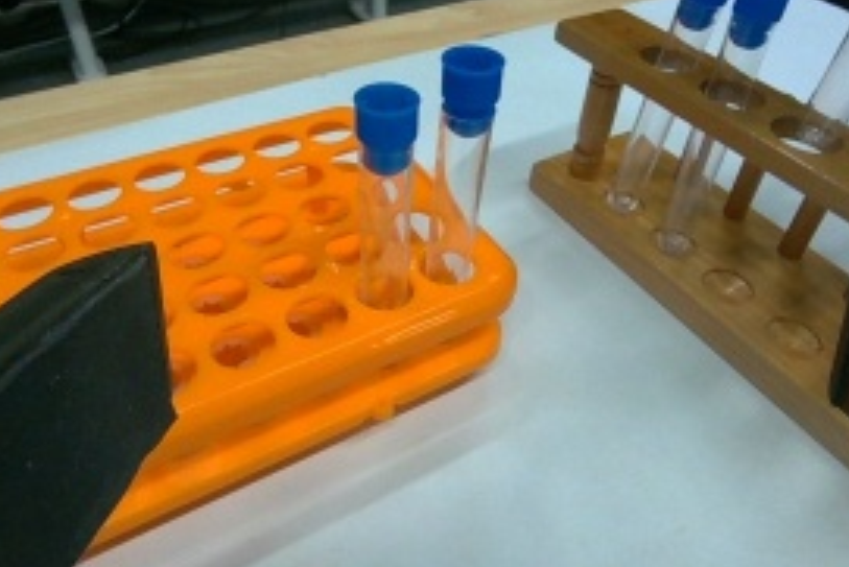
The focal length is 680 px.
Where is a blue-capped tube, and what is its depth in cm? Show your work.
Pixel: (386, 101)
Edges: (358, 195), (411, 195)
Apparent size = 411 - 358 = 53 px
Actual size ≈ 1.4 cm
Distance = focal length · actual size / apparent size = 680 · 1.4 / 53 = 18.0 cm
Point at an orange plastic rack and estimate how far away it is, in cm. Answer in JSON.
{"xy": [299, 364], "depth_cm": 18.6}
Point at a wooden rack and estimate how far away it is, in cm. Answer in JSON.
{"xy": [750, 289], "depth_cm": 26.6}
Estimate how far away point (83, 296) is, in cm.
7.0
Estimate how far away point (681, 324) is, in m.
0.270
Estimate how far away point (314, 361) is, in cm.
18.8
